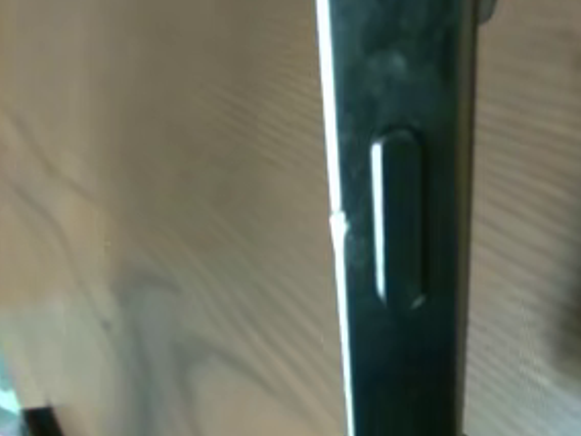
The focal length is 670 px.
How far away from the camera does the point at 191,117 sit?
1.097 feet

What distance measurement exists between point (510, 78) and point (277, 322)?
0.138m

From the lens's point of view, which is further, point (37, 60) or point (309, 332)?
point (37, 60)

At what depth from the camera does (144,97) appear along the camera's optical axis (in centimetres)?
38.9

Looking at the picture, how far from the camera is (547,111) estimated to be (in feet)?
0.510

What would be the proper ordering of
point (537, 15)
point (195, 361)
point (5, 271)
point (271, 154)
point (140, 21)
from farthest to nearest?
point (5, 271)
point (140, 21)
point (195, 361)
point (271, 154)
point (537, 15)

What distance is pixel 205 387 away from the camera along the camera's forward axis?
0.317 m

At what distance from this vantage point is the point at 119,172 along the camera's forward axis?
42.2 cm

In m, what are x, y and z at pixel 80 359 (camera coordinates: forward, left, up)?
(0.493, 0.147, -0.101)

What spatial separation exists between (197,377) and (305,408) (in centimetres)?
9.4

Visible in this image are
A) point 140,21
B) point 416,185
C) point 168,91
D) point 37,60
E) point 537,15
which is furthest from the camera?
point 37,60

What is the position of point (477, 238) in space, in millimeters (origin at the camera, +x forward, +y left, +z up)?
(174, -51, -5)

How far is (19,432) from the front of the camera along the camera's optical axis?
1.862ft

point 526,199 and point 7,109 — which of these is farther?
point 7,109

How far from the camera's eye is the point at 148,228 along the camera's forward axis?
0.381 m

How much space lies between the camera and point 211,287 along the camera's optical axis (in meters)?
0.312

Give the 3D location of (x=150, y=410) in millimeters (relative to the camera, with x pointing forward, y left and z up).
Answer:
(375, 76, -106)

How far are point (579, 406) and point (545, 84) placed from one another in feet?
0.254

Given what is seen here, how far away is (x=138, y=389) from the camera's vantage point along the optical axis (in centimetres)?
39.4

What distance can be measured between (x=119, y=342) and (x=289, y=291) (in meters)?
0.200

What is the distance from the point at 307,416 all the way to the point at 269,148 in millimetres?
105

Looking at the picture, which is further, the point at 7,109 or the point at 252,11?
the point at 7,109

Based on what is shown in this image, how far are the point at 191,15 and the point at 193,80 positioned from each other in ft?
0.106
